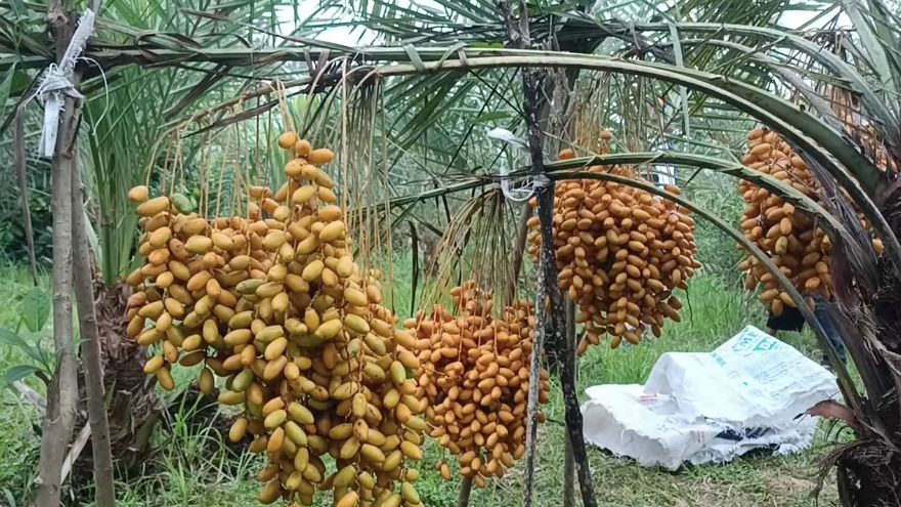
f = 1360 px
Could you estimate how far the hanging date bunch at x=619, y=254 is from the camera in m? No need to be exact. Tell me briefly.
Roughly 2.7 metres.
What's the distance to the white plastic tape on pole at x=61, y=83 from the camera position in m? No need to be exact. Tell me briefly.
About 2.1 metres.
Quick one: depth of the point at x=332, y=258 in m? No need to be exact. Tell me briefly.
The point at x=332, y=258 sits about 2.0 metres away.
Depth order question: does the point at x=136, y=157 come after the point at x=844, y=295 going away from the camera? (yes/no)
Yes.
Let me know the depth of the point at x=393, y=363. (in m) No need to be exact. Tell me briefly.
I'd say 2.1 metres.
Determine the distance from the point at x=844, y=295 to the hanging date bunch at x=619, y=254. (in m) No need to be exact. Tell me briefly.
I get 0.4 metres.
